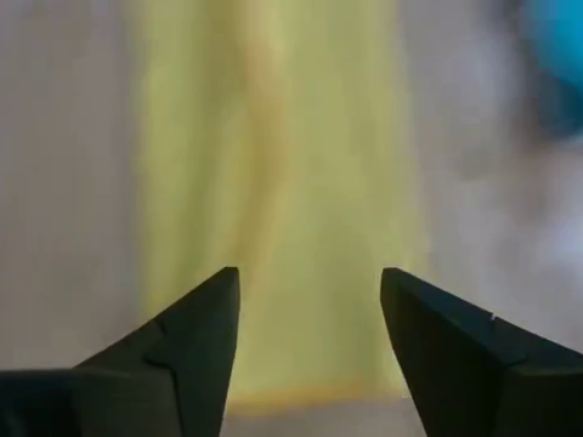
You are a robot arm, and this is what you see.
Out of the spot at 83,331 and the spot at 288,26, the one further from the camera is the spot at 288,26.
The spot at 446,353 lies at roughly 0.07 m from the camera.
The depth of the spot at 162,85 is 0.21 m.
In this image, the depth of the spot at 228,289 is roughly 0.09 m.
